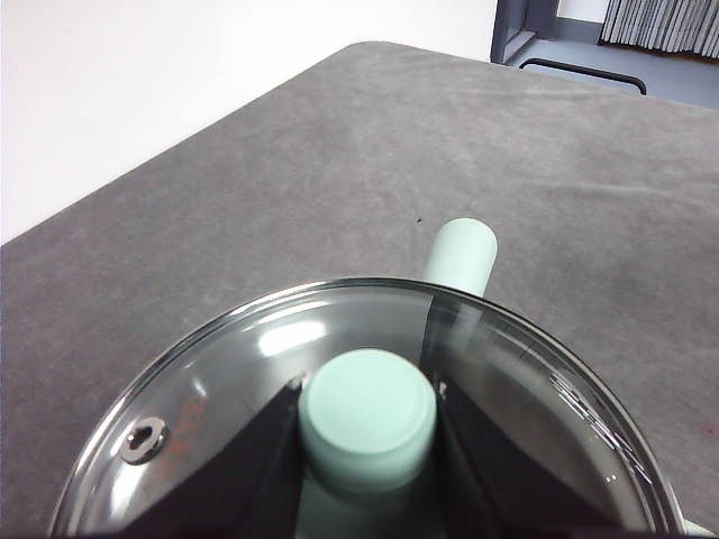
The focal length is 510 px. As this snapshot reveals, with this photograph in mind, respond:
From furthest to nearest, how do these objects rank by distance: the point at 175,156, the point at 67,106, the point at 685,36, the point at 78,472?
the point at 685,36
the point at 175,156
the point at 67,106
the point at 78,472

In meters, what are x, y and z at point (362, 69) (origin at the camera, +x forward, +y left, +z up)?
(0.700, 0.008, 0.275)

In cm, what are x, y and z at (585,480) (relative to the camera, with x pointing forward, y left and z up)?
(13.2, -5.6, -5.4)

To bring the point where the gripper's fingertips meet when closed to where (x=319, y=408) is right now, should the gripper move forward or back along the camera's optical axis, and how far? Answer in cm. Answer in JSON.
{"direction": "back", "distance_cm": 2.8}

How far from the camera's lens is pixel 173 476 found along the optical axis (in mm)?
140

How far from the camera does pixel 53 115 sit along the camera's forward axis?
0.44 metres

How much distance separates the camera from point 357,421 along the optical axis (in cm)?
9.3

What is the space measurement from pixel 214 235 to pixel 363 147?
0.636 feet

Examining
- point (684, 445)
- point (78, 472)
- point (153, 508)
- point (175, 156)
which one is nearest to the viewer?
point (153, 508)

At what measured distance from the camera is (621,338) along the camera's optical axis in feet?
1.16

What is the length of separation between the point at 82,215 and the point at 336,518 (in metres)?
0.46

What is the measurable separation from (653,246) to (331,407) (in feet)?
1.34

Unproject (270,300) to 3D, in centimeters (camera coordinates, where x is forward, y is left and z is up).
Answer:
(16.9, 3.2, -1.0)

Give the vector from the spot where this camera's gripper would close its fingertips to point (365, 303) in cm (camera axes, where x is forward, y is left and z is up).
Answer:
(4.7, 0.2, 1.8)

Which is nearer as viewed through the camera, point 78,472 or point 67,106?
point 78,472

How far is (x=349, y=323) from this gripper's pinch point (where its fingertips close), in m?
0.05

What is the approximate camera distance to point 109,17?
0.45m

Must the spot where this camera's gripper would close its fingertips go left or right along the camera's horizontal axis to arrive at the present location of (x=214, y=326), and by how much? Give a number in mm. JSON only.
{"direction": "left", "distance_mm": 50}

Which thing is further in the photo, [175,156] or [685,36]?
[685,36]

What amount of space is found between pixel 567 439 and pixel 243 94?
1.914ft

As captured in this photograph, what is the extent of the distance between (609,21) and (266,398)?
3.35m

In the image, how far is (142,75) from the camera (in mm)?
497

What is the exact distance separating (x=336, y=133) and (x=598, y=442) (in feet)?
1.59

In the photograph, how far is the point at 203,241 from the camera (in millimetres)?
433

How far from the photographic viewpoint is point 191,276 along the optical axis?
402mm

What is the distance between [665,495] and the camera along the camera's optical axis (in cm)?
12.5

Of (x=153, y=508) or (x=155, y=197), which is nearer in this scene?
(x=153, y=508)
